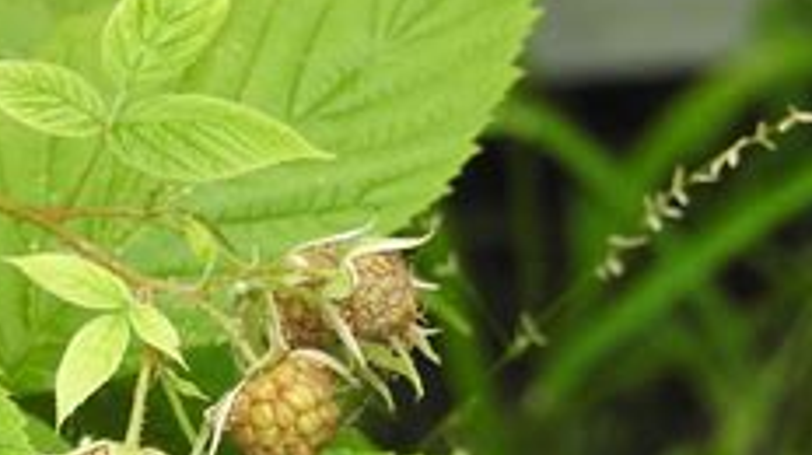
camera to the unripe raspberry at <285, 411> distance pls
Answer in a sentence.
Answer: The range from the camera to the unripe raspberry at <285, 411> is 44.1 cm.
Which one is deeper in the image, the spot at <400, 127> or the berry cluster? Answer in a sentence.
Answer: Measured from the camera, the farther of the berry cluster and the spot at <400, 127> is the spot at <400, 127>.
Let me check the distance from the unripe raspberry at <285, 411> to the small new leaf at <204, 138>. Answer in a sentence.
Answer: From the unripe raspberry at <285, 411> to the small new leaf at <204, 138> it is 3.2 cm.
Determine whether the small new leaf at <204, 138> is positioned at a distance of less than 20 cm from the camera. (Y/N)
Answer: N
